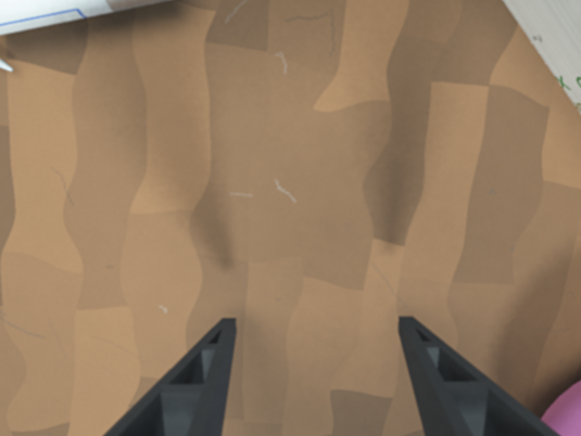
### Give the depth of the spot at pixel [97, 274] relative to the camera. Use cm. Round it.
It's roughly 18 cm from the lens.

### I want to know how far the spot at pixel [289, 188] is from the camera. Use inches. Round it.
Roughly 7 in from the viewpoint.

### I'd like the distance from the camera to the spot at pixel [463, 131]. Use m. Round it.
Looks like 0.18 m.

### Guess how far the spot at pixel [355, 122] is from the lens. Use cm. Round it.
The camera is 17 cm from the spot at pixel [355, 122].

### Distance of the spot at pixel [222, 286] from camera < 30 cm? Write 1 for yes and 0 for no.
1

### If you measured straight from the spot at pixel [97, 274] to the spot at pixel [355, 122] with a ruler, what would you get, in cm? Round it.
Roughly 9 cm.

